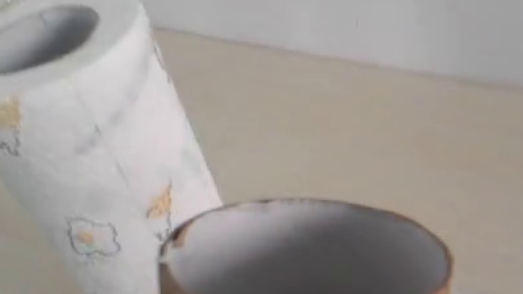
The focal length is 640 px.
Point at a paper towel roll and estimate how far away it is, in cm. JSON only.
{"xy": [58, 85], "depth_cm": 22.6}
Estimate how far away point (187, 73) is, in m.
0.694
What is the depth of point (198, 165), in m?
0.298
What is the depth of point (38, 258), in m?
0.527
